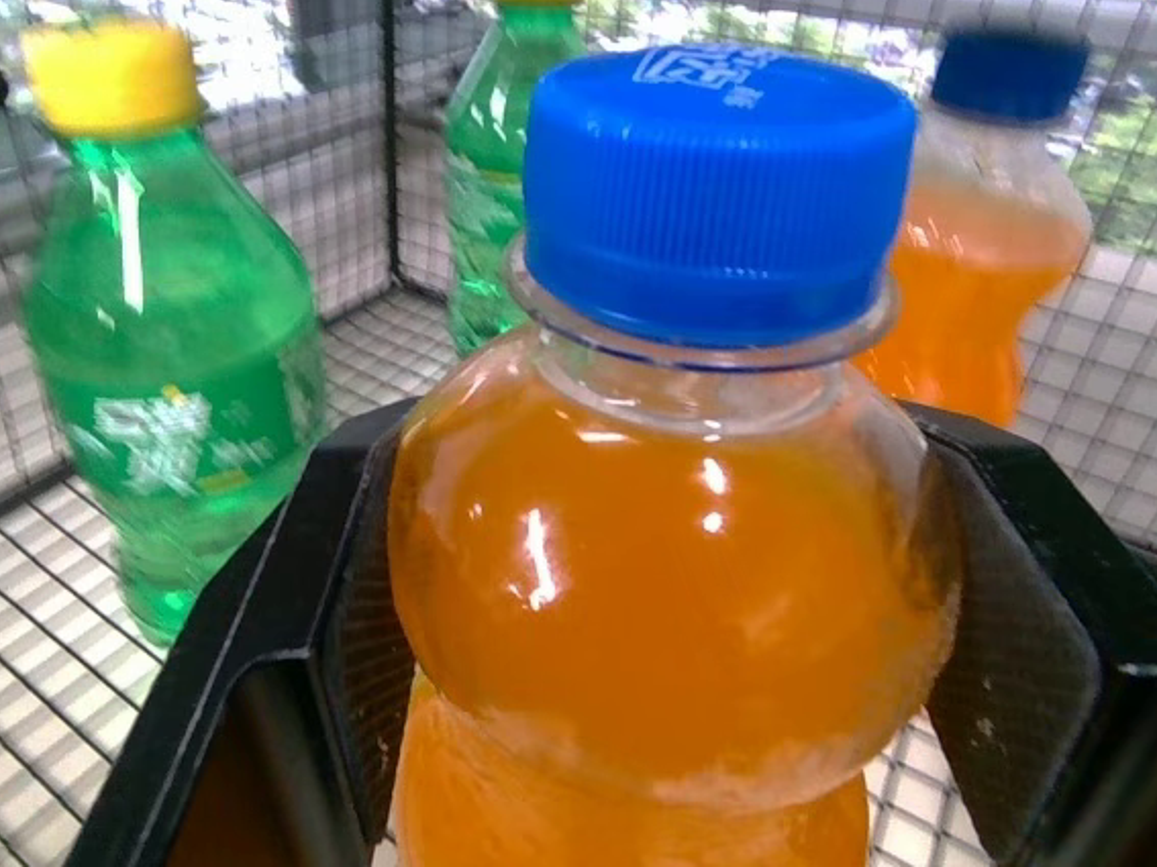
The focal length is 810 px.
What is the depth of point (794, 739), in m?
0.07
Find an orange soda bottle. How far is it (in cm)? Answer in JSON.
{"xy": [674, 549], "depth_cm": 6.7}
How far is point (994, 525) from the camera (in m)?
0.07
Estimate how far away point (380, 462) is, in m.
0.08
